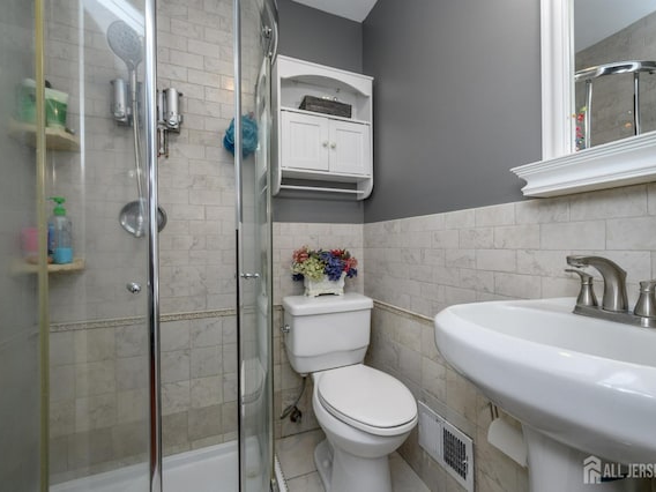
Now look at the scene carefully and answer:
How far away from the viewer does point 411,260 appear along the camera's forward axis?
136cm

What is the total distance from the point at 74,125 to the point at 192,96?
0.76 m

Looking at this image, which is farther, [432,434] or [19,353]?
[432,434]

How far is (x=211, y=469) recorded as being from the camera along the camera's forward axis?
1384 mm

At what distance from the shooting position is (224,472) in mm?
1394

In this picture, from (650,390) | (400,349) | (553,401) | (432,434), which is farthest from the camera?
(400,349)

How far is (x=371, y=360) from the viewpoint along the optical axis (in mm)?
1679

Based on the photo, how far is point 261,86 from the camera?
117cm

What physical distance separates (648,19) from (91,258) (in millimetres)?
1623

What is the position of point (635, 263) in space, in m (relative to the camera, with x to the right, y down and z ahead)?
(0.73, 0.04, 0.63)

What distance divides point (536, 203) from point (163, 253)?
1.60m

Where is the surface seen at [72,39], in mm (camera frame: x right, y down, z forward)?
(-714, -578, 796)

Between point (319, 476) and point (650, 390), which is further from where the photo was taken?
point (319, 476)

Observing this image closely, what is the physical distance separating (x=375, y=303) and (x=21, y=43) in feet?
5.22

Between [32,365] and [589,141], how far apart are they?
149 centimetres

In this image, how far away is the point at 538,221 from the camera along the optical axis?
0.83 m

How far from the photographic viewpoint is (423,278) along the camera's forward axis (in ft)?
4.21

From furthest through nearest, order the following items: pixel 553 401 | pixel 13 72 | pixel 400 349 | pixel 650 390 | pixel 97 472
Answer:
pixel 400 349 > pixel 97 472 > pixel 13 72 > pixel 553 401 > pixel 650 390

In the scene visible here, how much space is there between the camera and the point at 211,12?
1.50 m

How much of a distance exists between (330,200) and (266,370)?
3.40 ft

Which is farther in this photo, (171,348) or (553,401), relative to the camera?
(171,348)

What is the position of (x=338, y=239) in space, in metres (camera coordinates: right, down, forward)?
(0.08, -0.04, 1.75)

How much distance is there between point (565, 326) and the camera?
64cm
